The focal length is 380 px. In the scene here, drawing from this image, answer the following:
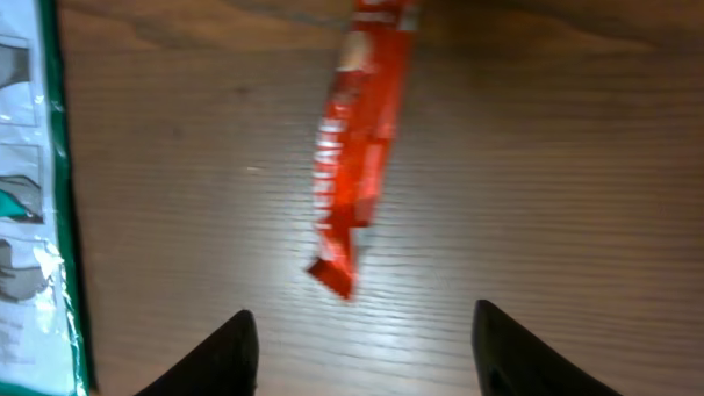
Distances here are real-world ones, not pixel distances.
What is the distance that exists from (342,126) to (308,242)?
2.48 inches

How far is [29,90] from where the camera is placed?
0.555 feet

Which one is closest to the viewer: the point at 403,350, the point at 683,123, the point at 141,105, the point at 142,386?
the point at 683,123

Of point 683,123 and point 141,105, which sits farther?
point 141,105

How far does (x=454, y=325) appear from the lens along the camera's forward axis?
0.190m

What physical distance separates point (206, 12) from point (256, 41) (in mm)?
24

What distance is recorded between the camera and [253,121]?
0.170 m

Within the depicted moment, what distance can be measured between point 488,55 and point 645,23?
5.7 centimetres

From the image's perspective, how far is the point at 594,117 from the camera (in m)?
0.152

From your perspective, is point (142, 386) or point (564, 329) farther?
point (142, 386)

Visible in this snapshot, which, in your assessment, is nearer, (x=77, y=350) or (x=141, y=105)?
(x=141, y=105)

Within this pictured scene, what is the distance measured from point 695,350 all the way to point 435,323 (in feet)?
0.406

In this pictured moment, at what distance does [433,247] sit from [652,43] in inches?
4.63

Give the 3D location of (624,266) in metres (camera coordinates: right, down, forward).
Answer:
(0.125, 0.031, 0.169)

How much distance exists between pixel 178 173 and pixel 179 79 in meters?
0.044

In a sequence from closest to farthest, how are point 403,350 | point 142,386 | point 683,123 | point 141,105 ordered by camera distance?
point 683,123, point 141,105, point 403,350, point 142,386

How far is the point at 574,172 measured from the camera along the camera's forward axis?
0.159 m

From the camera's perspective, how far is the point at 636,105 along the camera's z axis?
0.148 meters

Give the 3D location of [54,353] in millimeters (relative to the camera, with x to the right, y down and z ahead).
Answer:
(-169, 88, 213)

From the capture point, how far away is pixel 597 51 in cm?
14.4

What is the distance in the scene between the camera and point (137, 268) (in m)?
0.203

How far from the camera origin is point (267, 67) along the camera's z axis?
161 mm

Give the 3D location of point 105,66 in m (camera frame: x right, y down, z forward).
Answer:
(-0.111, -0.059, 0.170)
